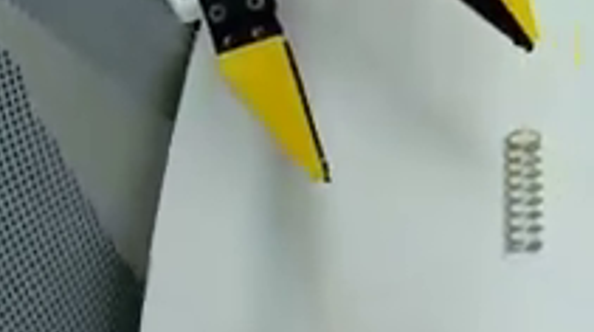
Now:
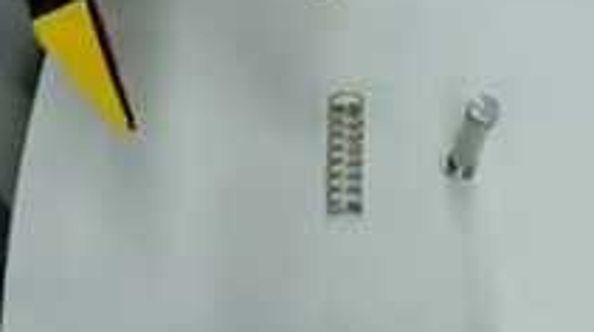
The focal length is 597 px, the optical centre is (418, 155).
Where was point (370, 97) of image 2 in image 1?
[546, 135]
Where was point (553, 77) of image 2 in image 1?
out of view
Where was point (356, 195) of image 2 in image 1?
[536, 235]
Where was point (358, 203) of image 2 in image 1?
[539, 243]
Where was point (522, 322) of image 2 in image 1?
out of view
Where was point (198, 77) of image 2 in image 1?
[364, 107]
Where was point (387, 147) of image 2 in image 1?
[560, 186]
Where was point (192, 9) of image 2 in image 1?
[352, 36]
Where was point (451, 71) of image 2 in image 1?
out of view
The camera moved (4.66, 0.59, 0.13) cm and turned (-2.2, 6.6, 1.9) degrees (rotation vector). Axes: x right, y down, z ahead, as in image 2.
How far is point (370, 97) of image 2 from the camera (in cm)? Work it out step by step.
In image 1: (546, 135)
Lens distortion: small
With the camera's turn undone = (546, 135) rotated by (2.2, -6.6, -1.9) degrees = (475, 110)
Parallax in x = 475 - 370 = 105 px
Pixels from centre = 475 - 418 = 57 px
Depth = (focal length * move right - pixels from centre * move ahead) / parallax = (597 * 4.66 - 57 * 0.13) / 105 = (2782.02 - 7.41) / 105 = 2774.61 / 105 = 26.4 cm
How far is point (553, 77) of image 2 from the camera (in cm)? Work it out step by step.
In image 1: out of view, so can't triangulate
Depth ≈ 28.4 cm
